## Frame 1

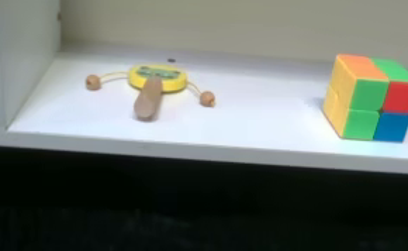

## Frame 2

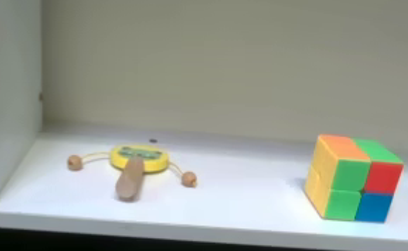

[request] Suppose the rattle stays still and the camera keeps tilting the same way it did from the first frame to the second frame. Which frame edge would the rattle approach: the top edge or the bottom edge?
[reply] the bottom edge
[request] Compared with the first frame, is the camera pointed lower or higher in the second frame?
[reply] higher
